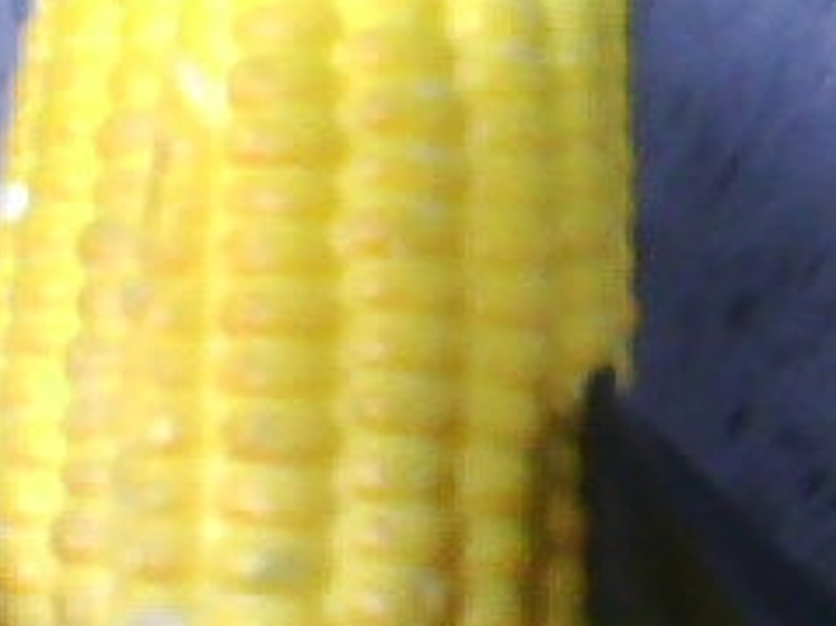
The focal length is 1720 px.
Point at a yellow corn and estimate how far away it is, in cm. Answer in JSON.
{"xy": [302, 278], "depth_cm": 9.7}
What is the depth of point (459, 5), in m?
0.107
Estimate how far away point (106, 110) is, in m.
0.109
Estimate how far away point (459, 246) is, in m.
0.101
